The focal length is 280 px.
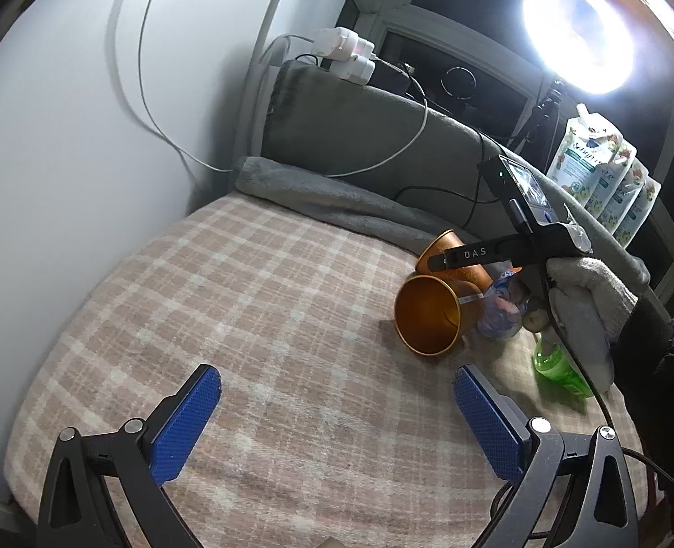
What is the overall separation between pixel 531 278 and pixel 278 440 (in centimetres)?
24.7

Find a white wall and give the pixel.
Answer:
(71,143)

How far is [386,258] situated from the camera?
1.147 feet

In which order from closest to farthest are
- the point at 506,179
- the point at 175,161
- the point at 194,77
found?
the point at 506,179 < the point at 194,77 < the point at 175,161

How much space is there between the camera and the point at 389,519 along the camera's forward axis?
0.120m

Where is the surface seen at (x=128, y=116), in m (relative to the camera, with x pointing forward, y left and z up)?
(0.179, 0.200, 0.155)

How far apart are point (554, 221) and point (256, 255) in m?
0.293

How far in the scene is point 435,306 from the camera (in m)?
0.272

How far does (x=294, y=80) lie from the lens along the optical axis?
323mm

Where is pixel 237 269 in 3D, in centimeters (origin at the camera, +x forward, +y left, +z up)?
(25.4, 9.5, 0.5)

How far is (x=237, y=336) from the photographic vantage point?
0.197 m

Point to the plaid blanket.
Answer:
(253, 302)

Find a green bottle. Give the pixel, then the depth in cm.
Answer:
(559, 370), 23.5 cm

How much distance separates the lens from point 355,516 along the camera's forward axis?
0.118 metres

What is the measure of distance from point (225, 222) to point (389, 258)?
20.8cm

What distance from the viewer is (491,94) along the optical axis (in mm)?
816

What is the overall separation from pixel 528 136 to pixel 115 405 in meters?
0.625

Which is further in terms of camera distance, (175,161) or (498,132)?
(498,132)

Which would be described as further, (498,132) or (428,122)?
(498,132)

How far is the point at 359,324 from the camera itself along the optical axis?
0.247m
